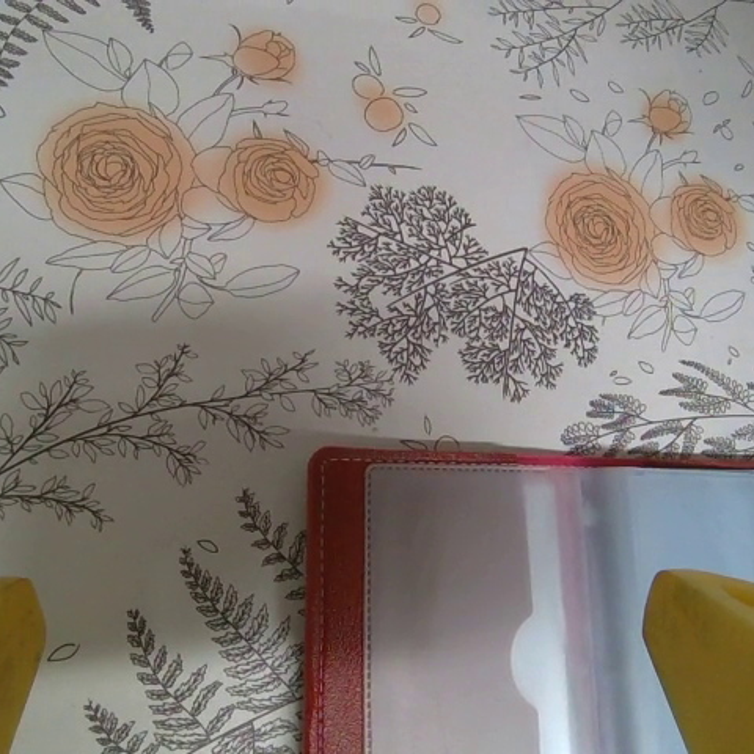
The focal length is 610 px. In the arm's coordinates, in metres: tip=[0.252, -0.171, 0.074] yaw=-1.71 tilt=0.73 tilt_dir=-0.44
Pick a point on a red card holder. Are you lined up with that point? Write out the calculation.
Red card holder: pixel (338, 713)
Going straight down, the gripper lands at: (280, 574)
Gap right in the picture ≈ 0.013 m
Gap up in the picture ≈ -0.032 m
Picture right, in the arm's axes = (cos(yaw), sin(yaw)) = (cos(-1.71), sin(-1.71)) = (-0.139, -0.990)
Picture up, in the arm's axes = (-sin(yaw), cos(yaw)) = (0.990, -0.139)
Move = gap right × picture right + gap up × picture up = 0.013 × (-0.139, -0.990) + (-0.032) × (0.990, -0.139) = (-0.033, -0.008) m
New position = tip + move = (0.252, -0.171) + (-0.033, -0.008) = (0.219, -0.179) m
Length of the move = √((-0.033)² + (-0.008)²) = 0.034 m
Lined up (within 0.02 m)? 0.034 ≥ 0.02, so no
